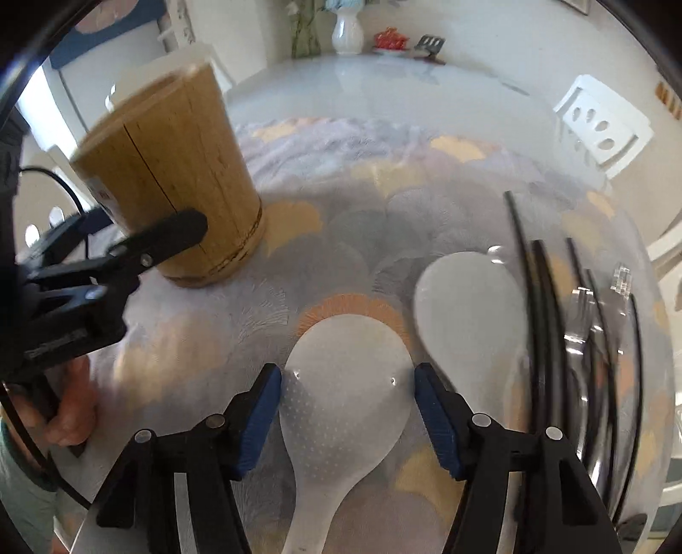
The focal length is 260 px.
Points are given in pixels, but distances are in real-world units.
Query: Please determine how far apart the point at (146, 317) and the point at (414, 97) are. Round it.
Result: 42 centimeters
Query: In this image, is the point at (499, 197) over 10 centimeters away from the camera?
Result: yes
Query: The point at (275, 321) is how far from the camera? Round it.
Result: 13 centimeters
